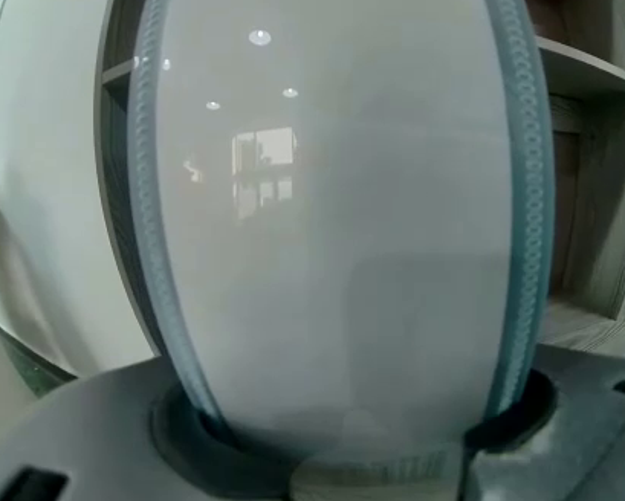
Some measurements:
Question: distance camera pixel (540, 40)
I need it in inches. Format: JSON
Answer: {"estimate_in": 3.3}

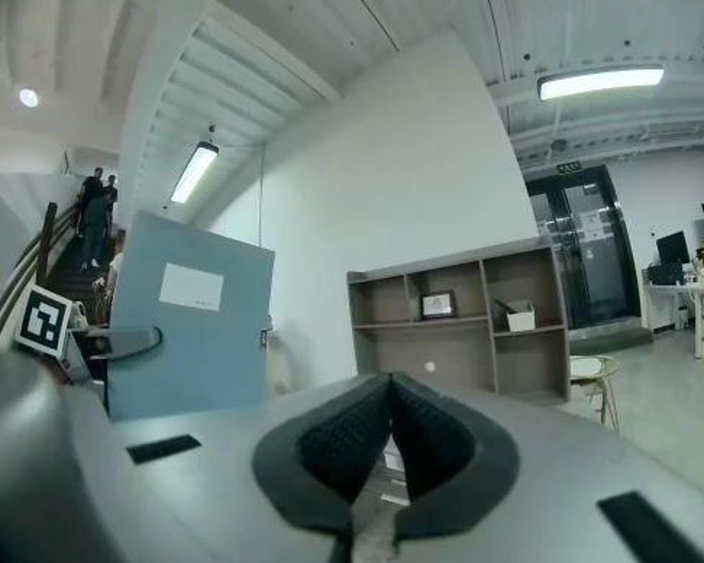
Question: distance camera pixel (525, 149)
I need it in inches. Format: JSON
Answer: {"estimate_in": 71.8}

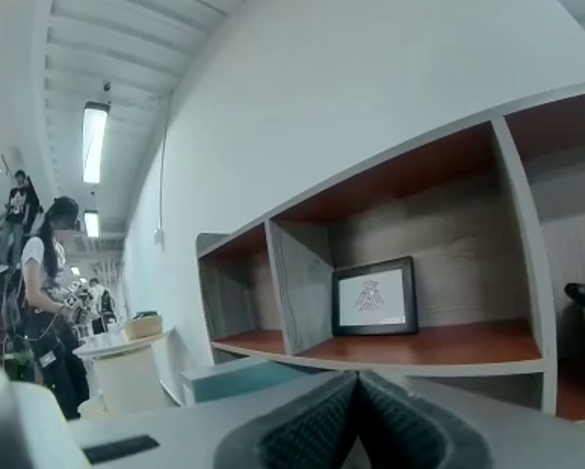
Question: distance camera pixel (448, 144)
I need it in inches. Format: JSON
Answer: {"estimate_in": 6.9}

